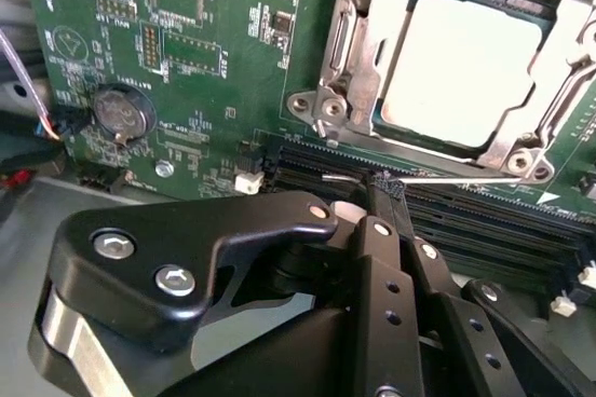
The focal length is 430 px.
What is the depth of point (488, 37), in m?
0.12
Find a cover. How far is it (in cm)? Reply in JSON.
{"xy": [368, 66], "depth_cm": 13.7}
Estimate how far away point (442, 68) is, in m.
0.13
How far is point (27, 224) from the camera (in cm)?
16.8
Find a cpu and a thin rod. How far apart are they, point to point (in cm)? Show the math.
Cpu: pixel (458, 71), depth ≈ 13.3 cm
Thin rod: pixel (476, 180), depth ≈ 16.3 cm
Gap across the image ≈ 3.4 cm
Depth gap = 16.3 - 13.3 = 3.0 cm
Total distance = √(gap across the image² + depth gap²) = √(3.4² + 3.0²) = 4.5 cm
